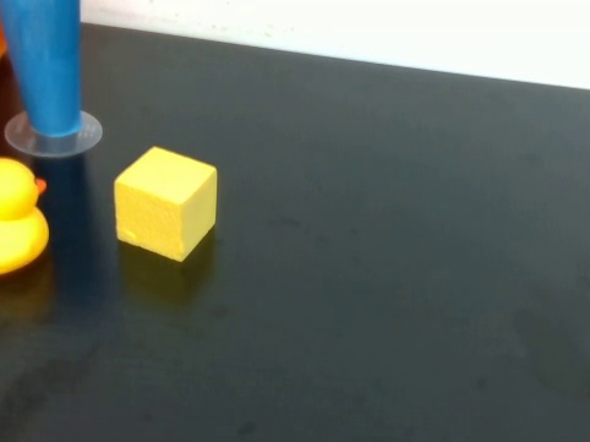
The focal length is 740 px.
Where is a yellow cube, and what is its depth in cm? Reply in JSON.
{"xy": [165, 202], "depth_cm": 40.2}
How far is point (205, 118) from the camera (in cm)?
53.5
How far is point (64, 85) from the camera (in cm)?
46.8
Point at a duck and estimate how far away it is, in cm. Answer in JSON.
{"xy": [1, 217], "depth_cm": 38.8}
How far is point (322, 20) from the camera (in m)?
0.643
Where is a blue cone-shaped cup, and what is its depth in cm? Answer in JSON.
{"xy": [41, 45], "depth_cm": 44.0}
